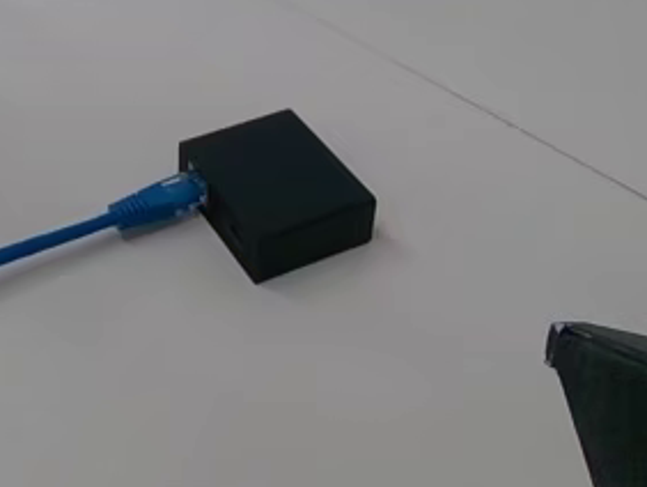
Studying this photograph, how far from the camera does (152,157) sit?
31.5 cm

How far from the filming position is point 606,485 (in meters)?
0.097

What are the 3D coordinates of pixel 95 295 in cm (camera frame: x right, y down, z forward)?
(-6.9, 1.6, 26.9)

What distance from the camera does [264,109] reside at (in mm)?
342

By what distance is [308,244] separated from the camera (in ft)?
0.922

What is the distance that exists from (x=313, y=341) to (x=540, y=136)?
13.3 centimetres

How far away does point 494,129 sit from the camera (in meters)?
0.349

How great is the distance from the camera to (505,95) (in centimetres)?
36.6

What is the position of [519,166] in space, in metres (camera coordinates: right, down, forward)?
(0.067, -0.027, 0.337)

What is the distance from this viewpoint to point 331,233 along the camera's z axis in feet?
0.930

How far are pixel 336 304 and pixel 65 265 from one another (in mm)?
84

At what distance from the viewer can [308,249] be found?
283 mm

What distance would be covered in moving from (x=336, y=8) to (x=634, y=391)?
0.332 m

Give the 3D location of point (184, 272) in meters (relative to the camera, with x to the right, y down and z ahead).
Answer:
(-0.044, 0.009, 0.281)

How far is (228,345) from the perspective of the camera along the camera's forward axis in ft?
0.862
